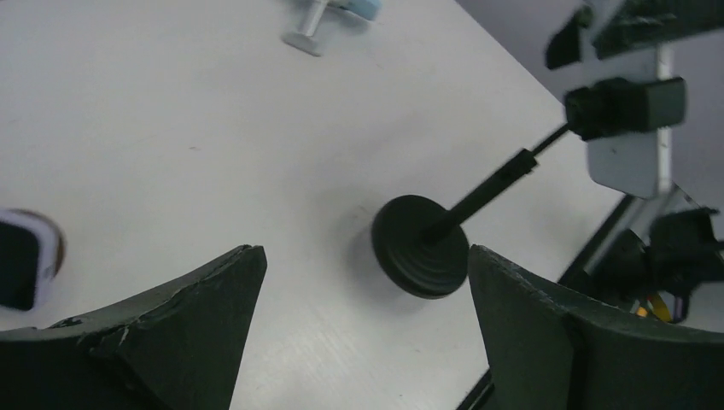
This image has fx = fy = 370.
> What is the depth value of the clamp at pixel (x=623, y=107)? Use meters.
0.208 meters.
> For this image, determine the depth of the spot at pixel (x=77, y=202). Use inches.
14.6 inches.
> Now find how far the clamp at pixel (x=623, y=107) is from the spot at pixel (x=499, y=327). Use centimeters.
17.0 centimeters.
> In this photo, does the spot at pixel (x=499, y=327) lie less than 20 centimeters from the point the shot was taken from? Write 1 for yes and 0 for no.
1
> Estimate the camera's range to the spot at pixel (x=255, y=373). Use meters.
0.348 meters.
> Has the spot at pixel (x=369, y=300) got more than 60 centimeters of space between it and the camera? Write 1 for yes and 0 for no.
0
